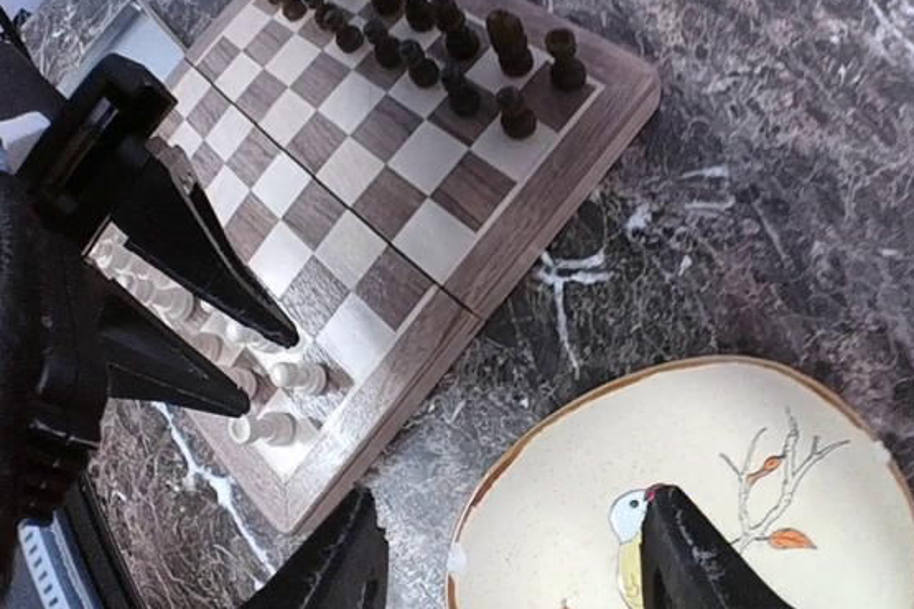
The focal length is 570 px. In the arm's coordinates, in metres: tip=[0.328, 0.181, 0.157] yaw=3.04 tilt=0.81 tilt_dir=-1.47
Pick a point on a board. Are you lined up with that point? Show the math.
Board: pixel (389, 216)
Spot straight below the gripper: (582, 463)
Gap right in the picture ≈ -0.086 m
Gap up in the picture ≈ 0.111 m
Picture right, in the arm's axes = (cos(yaw), sin(yaw)) = (cos(3.04), sin(3.04)) = (-0.995, 0.101)
Picture up, in the arm's axes = (-sin(yaw), cos(yaw)) = (-0.101, -0.995)
Move = gap right × picture right + gap up × picture up = -0.086 × (-0.995, 0.101) + 0.111 × (-0.101, -0.995) = (0.074, -0.119) m
Target = tip + move = (0.328, 0.181) + (0.074, -0.119) = (0.402, 0.062) m
Length of the move = √(0.074² + (-0.119)²) = 0.140 m
Lined up (within 0.02 m)? 0.140 ≥ 0.02, so no
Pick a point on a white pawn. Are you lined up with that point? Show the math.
White pawn: pixel (305, 377)
Spot straight below the gripper: (582, 463)
Gap right in the picture ≈ -0.125 m
Gap up in the picture ≈ 0.034 m
Picture right, in the arm's axes = (cos(yaw), sin(yaw)) = (cos(3.04), sin(3.04)) = (-0.995, 0.101)
Picture up, in the arm's axes = (-sin(yaw), cos(yaw)) = (-0.101, -0.995)
Move = gap right × picture right + gap up × picture up = -0.125 × (-0.995, 0.101) + 0.034 × (-0.101, -0.995) = (0.121, -0.046) m
Target = tip + move = (0.328, 0.181) + (0.121, -0.046) = (0.449, 0.135) m
Length of the move = √(0.121² + (-0.046)²) = 0.129 m
Lined up (within 0.02 m)? 0.129 ≥ 0.02, so no
